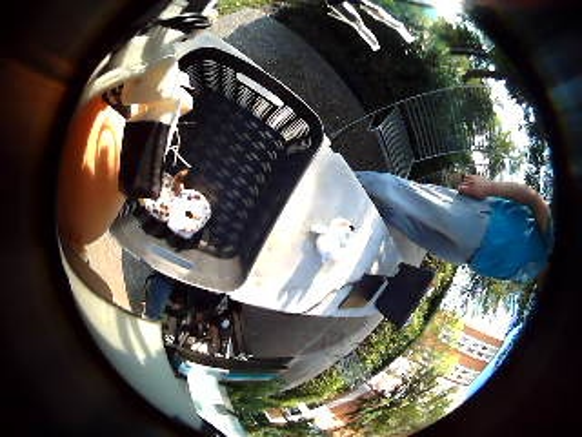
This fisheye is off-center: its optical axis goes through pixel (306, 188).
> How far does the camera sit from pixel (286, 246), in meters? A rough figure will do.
0.40 m.
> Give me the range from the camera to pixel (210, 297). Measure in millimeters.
431 mm.
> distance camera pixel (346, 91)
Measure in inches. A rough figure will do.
39 in.
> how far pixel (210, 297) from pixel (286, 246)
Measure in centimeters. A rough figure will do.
45 cm.
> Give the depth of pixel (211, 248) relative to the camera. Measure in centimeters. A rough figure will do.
29 cm.
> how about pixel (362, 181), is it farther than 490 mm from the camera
Yes.
